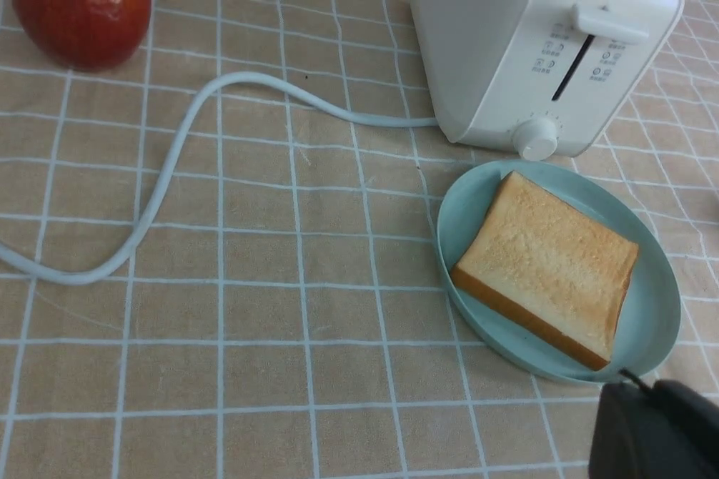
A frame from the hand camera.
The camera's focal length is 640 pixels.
> I'm about to grab the plate. How wide is it? Roughly is fine. Tell me briefly.
Measured across, the plate comes to 18 centimetres.
> What's the camera depth reading for the plate? Roughly is fine. Tell me briefly.
The plate lies at roughly 44 centimetres from the camera.
